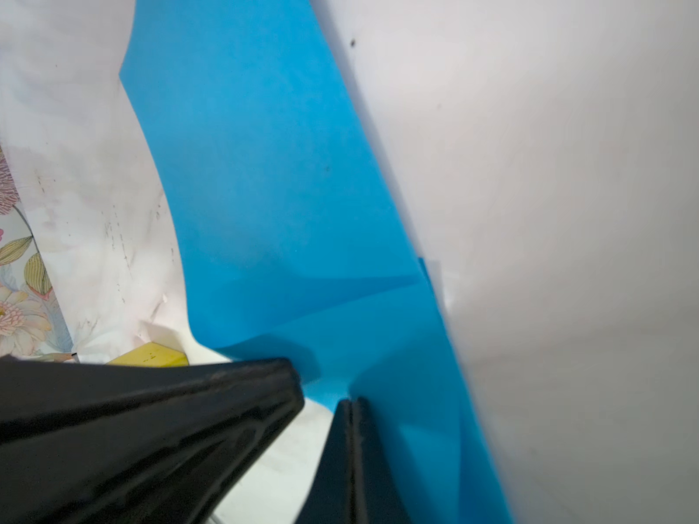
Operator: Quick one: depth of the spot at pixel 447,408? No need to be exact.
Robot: About 8 centimetres.
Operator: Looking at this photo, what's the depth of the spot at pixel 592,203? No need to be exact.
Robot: About 5 centimetres.
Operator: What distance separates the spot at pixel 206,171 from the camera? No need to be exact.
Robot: About 10 centimetres.
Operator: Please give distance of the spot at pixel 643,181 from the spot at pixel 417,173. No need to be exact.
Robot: About 4 centimetres.
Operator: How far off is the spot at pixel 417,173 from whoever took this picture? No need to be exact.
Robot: About 6 centimetres.
